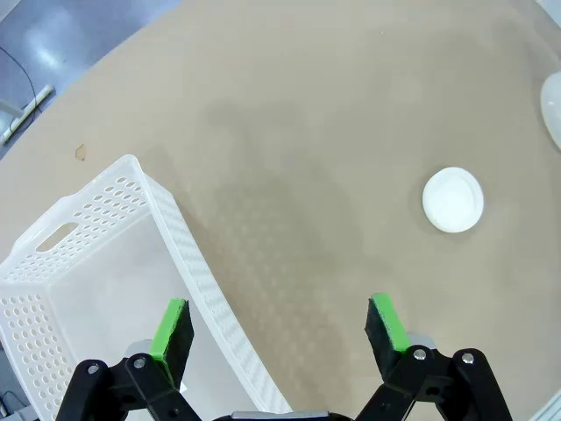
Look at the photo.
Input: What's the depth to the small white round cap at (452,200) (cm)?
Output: 23.1
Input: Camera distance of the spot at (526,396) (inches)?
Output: 8.1
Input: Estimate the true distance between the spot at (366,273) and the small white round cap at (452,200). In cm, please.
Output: 9.2
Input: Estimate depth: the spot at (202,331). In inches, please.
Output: 9.8
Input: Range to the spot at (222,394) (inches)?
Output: 9.5
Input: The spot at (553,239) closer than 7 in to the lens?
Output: no
